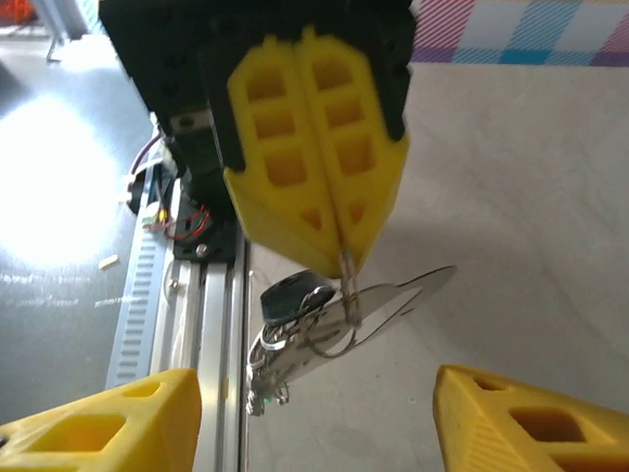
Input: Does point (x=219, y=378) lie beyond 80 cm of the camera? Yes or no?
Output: No.
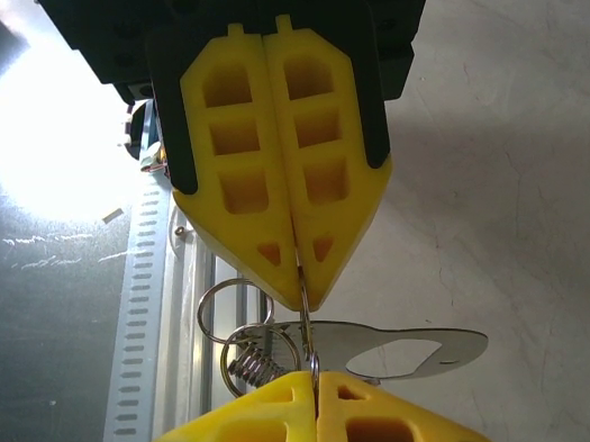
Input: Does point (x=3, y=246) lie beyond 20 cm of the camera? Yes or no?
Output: Yes.
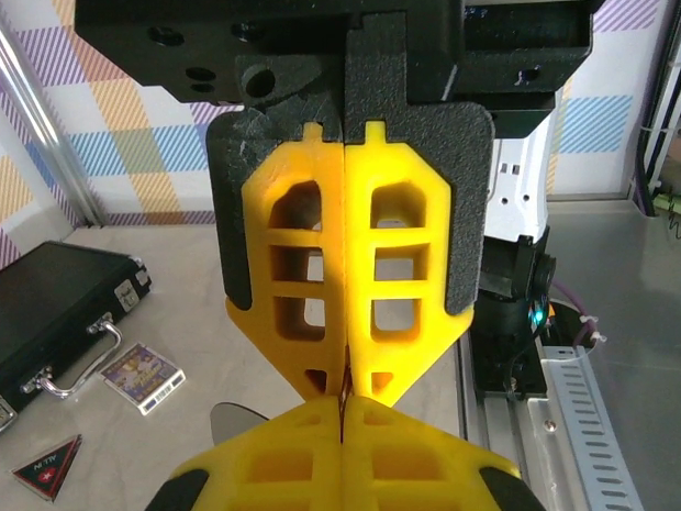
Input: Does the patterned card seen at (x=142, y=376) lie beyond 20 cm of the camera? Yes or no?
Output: Yes.
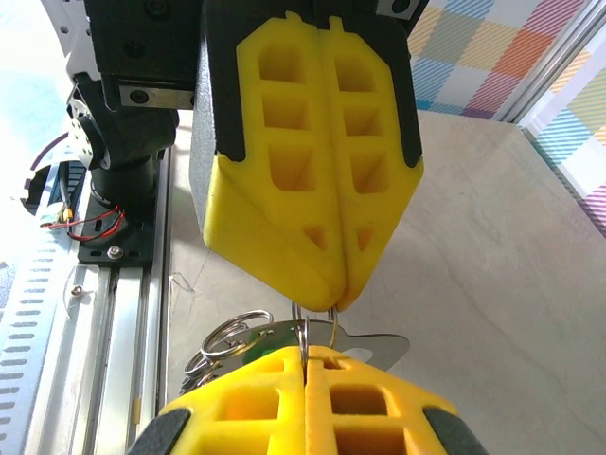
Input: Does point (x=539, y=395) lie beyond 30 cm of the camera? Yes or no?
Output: Yes.
